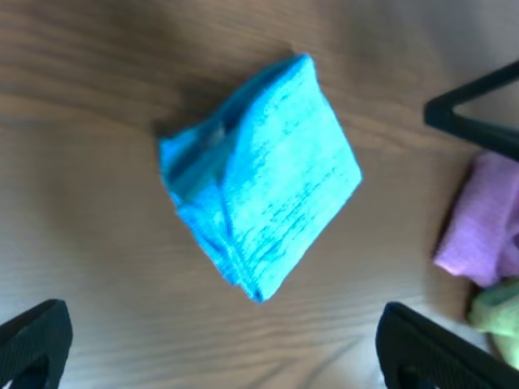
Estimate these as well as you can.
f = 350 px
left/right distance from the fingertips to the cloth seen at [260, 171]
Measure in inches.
right: 1.0
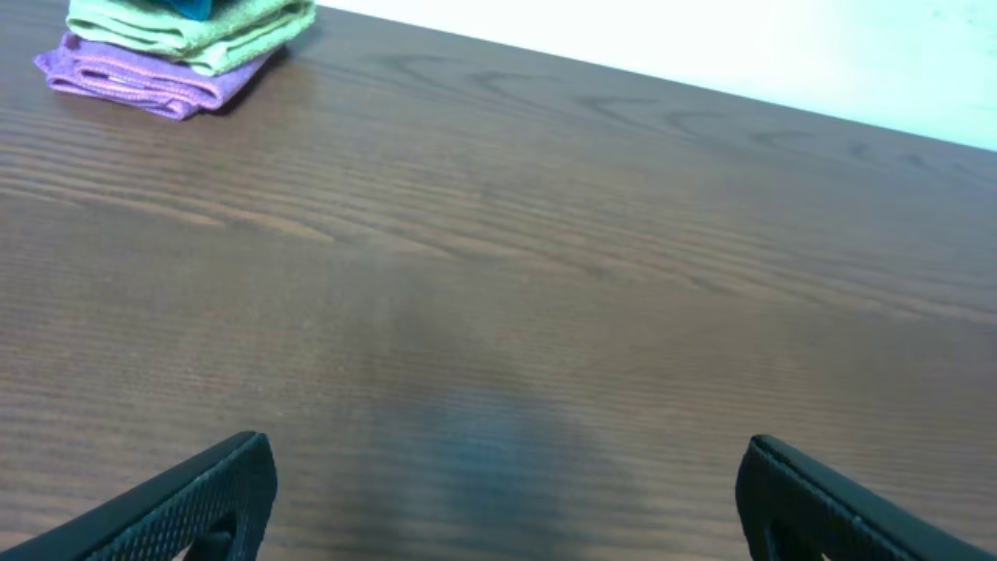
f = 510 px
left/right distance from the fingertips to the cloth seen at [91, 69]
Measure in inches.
left: 10.9
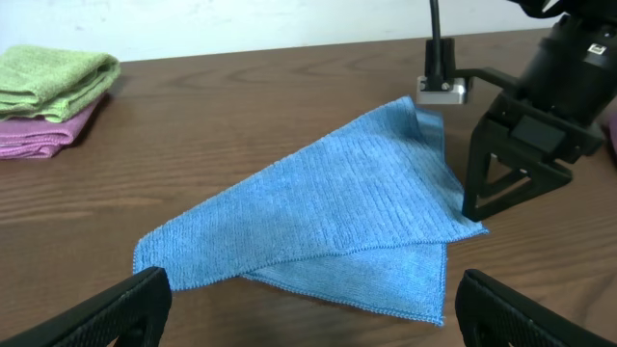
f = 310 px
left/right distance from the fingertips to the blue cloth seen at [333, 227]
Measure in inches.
right: 0.8
